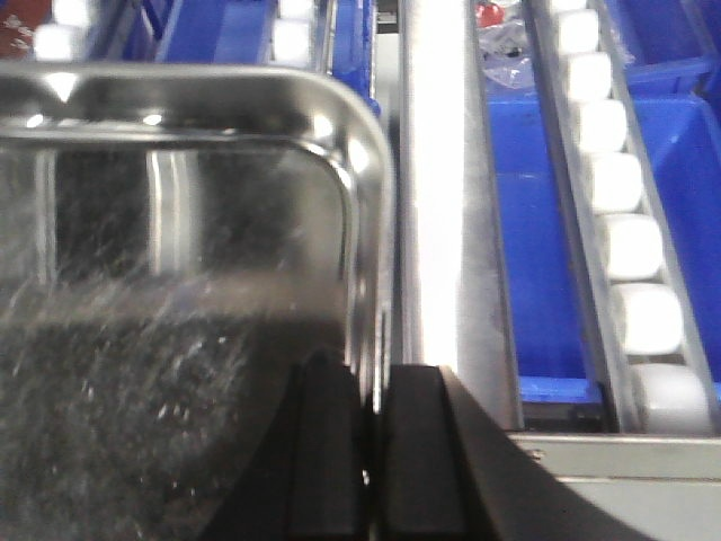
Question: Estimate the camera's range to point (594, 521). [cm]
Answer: That's 6.7 cm.

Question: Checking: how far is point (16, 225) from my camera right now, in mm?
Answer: Estimated at 204 mm.

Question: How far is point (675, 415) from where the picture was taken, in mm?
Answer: Somewhere near 221 mm.

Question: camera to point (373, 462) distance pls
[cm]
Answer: About 9.5 cm.

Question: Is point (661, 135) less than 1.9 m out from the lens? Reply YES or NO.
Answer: YES

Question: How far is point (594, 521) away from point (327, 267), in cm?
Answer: I get 12.8 cm.

